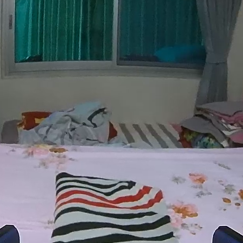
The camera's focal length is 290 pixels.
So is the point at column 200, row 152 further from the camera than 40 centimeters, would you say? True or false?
True.
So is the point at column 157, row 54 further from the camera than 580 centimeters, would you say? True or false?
False.
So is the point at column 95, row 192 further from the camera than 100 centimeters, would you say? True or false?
False.
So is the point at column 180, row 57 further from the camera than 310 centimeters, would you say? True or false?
False.
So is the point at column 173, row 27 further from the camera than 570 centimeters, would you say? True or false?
False.
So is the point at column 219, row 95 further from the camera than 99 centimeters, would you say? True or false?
True.
